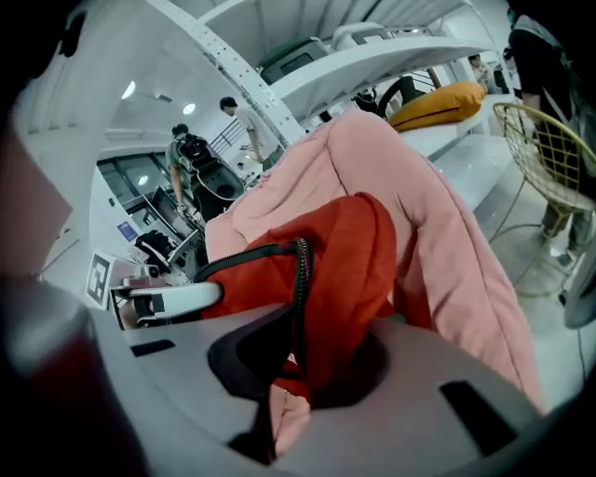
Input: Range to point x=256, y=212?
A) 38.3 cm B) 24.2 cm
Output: A
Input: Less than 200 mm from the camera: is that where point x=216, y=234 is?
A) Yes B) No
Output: B
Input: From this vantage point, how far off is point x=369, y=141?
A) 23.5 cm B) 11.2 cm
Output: A
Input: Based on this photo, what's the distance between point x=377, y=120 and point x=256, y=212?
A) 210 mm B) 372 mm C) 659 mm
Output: B
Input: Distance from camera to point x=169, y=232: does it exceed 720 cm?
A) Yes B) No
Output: B
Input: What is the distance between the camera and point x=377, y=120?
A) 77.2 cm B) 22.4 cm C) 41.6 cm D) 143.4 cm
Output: B
